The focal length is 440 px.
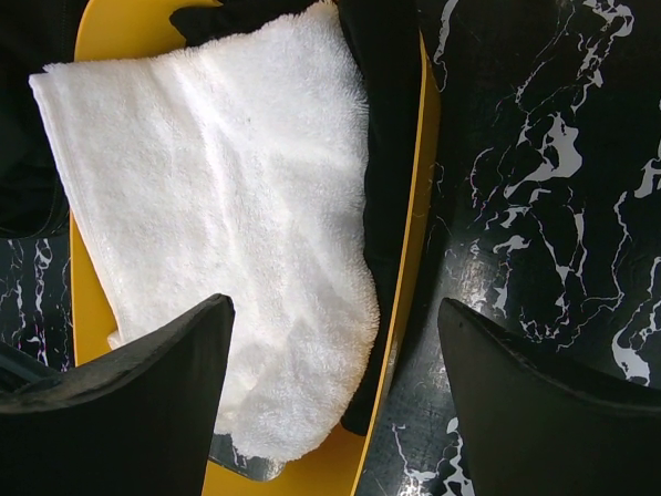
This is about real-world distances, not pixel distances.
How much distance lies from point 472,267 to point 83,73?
0.270 metres

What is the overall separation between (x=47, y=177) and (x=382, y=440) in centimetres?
32.3

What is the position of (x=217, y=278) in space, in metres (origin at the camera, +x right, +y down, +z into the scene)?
(-0.080, 0.022, 0.309)

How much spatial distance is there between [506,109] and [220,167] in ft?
0.619

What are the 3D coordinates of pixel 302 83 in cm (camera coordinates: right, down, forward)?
(-1.3, -7.9, 21.0)

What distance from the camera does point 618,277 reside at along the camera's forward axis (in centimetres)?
26.4

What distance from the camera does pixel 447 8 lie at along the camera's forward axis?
27.8 cm

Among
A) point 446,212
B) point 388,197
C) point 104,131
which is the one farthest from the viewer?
point 446,212

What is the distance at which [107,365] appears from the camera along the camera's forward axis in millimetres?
88

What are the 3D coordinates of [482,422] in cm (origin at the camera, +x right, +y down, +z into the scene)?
(3.7, 4.2, 10.4)

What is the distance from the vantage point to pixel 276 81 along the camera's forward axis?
0.720 feet

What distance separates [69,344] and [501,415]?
517mm

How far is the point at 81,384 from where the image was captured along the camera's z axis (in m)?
0.077

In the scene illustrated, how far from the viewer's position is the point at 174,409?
0.323ft

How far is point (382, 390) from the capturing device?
212mm

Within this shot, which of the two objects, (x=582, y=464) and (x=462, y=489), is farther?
(x=462, y=489)

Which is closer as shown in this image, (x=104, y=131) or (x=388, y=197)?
(x=388, y=197)

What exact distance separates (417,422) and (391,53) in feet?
0.884

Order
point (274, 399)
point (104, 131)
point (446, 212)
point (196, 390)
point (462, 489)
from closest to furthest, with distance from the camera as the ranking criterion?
point (196, 390)
point (274, 399)
point (104, 131)
point (446, 212)
point (462, 489)

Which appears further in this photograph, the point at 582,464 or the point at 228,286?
the point at 228,286

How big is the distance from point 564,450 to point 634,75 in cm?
26.1

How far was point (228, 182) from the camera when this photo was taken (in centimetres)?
28.7

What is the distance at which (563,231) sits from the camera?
27.2 cm
